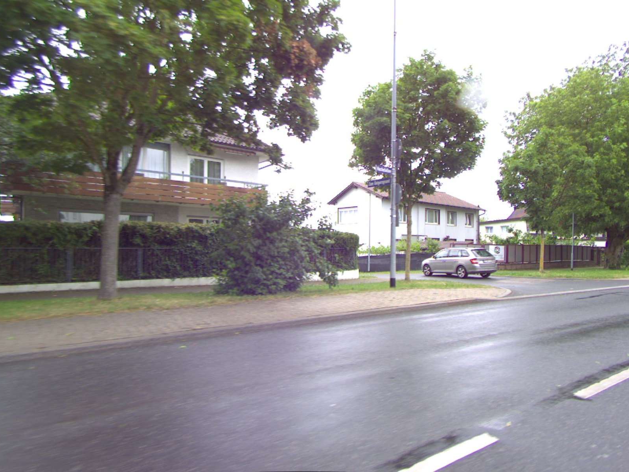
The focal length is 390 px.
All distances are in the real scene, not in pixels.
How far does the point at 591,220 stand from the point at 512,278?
14.6 metres

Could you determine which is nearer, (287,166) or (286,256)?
(287,166)

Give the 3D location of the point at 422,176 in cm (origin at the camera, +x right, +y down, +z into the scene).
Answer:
(379, -200, 1369)

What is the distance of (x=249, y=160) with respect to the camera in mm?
20317

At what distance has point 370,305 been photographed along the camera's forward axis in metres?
7.58

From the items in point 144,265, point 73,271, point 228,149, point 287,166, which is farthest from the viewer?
point 228,149

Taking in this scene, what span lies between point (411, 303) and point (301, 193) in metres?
4.65

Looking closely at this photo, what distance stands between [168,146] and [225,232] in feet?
32.4

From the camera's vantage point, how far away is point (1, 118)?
10349mm

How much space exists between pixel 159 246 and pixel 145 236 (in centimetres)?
56

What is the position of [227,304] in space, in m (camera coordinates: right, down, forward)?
(-1.67, 1.26, 7.34)

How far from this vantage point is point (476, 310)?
25.8 feet

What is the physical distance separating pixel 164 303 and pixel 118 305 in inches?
33.0

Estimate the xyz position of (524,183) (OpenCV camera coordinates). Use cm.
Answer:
(1200, -286, 2245)

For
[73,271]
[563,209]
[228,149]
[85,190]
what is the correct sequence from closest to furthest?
[73,271] < [85,190] < [228,149] < [563,209]

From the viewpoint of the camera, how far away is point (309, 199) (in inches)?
419

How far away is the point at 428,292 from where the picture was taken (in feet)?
30.5

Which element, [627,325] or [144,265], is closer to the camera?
[627,325]

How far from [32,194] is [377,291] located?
13291 mm

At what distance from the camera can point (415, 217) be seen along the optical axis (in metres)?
38.9

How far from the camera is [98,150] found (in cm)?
924

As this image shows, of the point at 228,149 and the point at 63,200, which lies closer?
the point at 63,200

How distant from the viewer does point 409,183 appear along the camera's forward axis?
1481 centimetres
